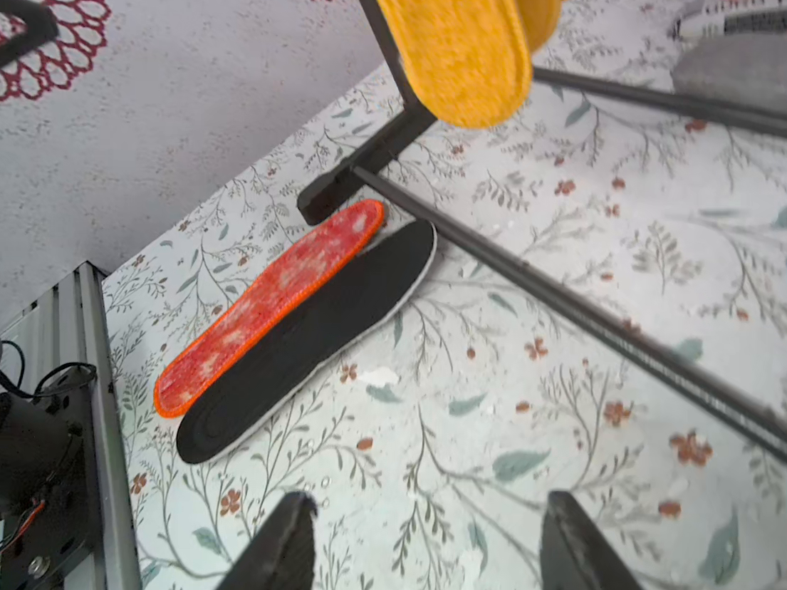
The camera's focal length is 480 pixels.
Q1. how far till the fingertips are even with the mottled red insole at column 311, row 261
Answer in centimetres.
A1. Something like 31.2 centimetres.

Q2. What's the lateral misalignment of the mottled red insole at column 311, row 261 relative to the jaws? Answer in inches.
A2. 4.2 inches left, approximately.

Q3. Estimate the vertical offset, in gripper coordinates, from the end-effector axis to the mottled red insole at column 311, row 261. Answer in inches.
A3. Move the gripper 4.4 inches down.

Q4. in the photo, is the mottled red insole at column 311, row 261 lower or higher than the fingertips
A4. The mottled red insole at column 311, row 261 is higher in the photo.

